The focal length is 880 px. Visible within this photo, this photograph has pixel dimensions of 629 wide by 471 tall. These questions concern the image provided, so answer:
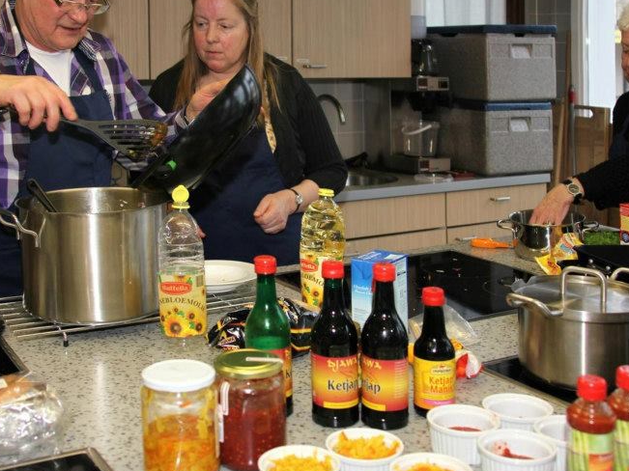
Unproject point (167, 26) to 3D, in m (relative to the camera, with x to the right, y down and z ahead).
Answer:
(-0.52, -0.74, 3.07)

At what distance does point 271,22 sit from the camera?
10.8ft

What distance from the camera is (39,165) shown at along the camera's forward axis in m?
1.86

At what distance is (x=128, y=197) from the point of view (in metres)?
1.64

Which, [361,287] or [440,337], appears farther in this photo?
[361,287]

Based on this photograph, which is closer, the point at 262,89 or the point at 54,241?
the point at 54,241

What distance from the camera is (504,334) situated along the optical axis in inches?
60.8

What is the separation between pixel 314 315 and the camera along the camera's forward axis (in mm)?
1457

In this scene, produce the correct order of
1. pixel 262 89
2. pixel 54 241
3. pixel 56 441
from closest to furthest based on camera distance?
pixel 56 441, pixel 54 241, pixel 262 89

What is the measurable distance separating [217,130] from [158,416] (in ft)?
2.18

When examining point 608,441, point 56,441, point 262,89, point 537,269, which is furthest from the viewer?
point 262,89

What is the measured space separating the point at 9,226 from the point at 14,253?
417mm

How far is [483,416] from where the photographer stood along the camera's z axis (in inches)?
43.0

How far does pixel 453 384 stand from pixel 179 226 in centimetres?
57

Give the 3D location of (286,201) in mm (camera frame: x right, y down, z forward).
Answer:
(-76, -93, 2362)

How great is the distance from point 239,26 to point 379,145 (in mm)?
1706

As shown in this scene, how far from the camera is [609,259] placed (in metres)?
1.62

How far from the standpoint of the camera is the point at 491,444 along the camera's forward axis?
1.03m

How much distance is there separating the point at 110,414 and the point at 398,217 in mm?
2357

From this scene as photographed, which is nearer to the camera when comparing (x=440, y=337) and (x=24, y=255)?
(x=440, y=337)

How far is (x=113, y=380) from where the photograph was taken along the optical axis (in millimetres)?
1316

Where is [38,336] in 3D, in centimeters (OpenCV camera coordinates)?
(-47, 17, 149)

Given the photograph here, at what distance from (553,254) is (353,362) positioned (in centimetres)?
99
